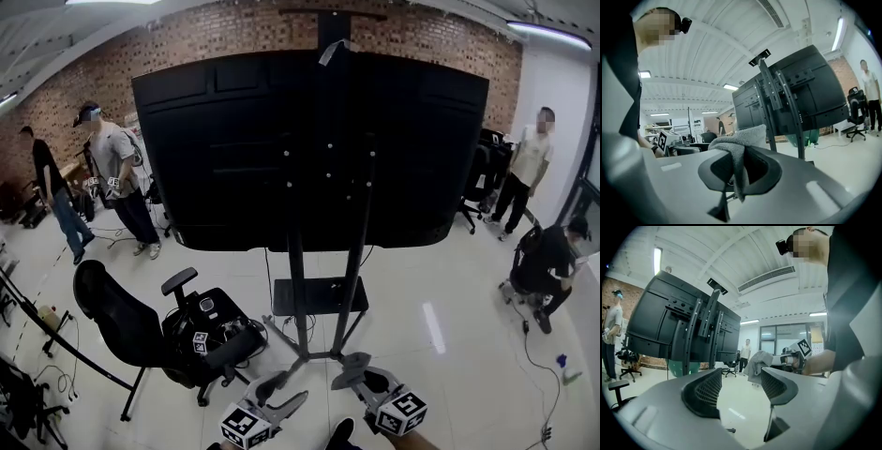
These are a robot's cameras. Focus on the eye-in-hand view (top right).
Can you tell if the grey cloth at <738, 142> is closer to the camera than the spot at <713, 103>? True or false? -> True.
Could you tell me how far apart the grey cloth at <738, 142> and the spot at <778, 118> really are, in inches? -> 20.8in.
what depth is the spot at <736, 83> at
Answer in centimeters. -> 272.0cm.
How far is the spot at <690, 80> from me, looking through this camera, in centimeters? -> 175.7cm.
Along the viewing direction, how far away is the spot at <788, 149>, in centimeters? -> 172.8cm.
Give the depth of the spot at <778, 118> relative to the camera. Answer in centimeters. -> 51.9cm.
